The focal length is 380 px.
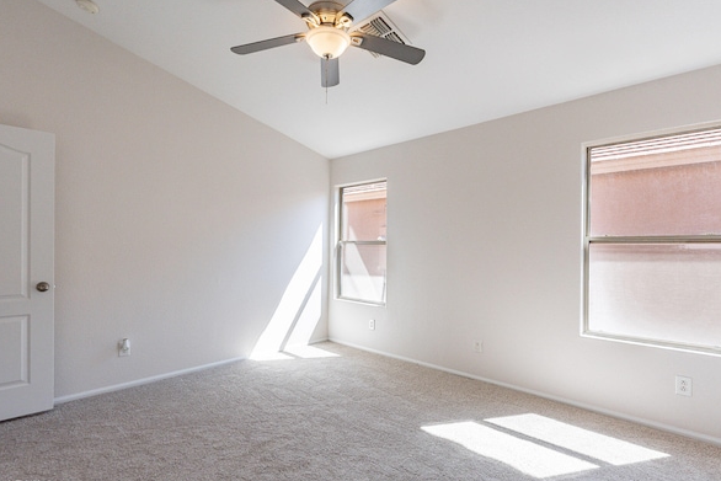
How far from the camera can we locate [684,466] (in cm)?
215

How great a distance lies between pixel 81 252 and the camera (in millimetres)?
3055

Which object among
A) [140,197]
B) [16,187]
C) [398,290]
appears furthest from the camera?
[398,290]

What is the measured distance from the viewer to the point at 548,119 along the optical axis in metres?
3.17

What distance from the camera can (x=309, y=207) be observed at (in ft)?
15.7

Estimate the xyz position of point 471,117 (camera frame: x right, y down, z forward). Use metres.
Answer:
(1.04, -1.14, 3.54)

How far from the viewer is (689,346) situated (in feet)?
8.48

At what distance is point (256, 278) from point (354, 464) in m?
2.50

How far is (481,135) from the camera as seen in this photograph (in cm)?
359

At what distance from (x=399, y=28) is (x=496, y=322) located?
2557mm

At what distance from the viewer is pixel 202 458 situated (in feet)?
7.14

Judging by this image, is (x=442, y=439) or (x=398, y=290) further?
(x=398, y=290)

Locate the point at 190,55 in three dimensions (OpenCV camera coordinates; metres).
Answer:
(-1.47, -1.59, 3.28)

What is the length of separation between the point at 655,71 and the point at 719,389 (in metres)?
2.13

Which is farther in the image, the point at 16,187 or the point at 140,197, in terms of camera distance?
the point at 140,197

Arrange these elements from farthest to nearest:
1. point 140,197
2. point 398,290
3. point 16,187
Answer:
point 398,290 > point 140,197 > point 16,187

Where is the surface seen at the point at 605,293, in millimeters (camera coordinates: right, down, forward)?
(1913, 414, 2944)

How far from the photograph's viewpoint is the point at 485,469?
2.11 m

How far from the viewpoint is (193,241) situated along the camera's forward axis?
3711mm

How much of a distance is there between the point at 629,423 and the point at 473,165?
240 cm

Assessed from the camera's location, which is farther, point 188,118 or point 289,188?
point 289,188

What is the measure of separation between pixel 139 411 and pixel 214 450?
0.93m

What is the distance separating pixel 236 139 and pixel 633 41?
3.44 meters
